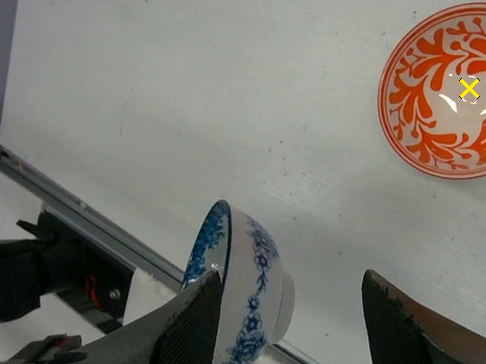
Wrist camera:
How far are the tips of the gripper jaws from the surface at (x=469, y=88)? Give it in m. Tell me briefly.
The surface at (x=469, y=88) lies roughly 0.236 m from the fingertips.
